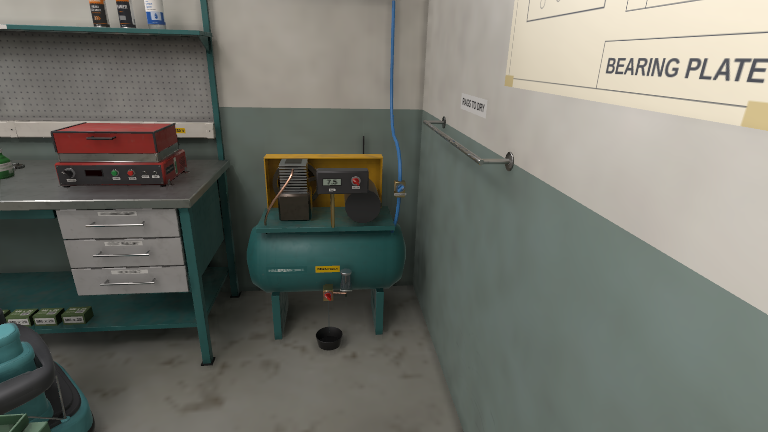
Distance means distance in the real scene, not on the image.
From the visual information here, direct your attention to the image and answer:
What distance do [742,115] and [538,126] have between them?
0.54 metres

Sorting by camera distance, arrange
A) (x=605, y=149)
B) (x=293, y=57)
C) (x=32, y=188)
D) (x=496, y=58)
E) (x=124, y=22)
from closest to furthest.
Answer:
(x=605, y=149), (x=496, y=58), (x=32, y=188), (x=124, y=22), (x=293, y=57)

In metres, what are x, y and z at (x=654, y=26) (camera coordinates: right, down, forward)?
(0.425, -0.298, 0.661)

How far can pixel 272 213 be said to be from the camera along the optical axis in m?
2.23

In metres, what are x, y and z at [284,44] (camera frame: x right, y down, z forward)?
(-0.524, -0.904, 2.217)

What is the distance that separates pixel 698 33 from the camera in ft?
1.91

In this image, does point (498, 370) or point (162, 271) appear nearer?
point (498, 370)

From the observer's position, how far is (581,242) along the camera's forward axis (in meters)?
0.87

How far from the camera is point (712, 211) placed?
56.5cm

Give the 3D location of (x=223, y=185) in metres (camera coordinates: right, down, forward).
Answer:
(-0.906, -0.172, 2.373)

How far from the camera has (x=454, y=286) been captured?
1819 millimetres

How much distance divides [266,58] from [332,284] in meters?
1.24

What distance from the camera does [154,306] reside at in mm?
2166

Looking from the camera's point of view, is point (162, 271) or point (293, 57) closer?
point (162, 271)

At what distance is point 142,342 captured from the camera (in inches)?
86.48

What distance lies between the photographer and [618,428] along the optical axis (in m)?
0.76

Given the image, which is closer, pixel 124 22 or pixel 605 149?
pixel 605 149

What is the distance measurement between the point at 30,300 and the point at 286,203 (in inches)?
57.05

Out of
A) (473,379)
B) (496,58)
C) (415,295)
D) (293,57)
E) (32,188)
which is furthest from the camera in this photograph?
(415,295)

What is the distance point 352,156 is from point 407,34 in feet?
2.38

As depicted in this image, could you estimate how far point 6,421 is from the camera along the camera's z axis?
738mm

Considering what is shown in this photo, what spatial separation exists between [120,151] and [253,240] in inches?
27.18

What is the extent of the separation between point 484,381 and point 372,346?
33.93 inches
